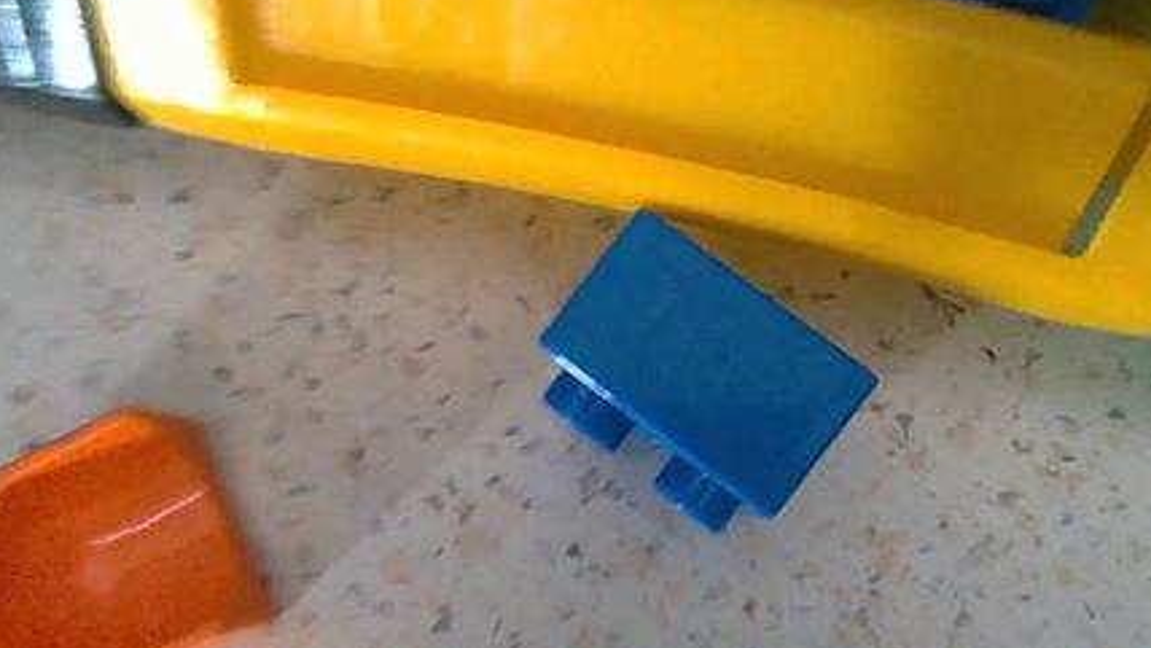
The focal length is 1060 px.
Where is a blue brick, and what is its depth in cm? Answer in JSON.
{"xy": [711, 375], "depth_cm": 11.1}
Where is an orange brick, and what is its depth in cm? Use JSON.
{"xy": [95, 565], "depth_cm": 13.7}
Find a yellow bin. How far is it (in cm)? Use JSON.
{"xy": [630, 55], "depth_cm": 10.1}
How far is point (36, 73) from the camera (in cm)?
11.8
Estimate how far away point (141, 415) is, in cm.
13.4
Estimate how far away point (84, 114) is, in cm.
12.4
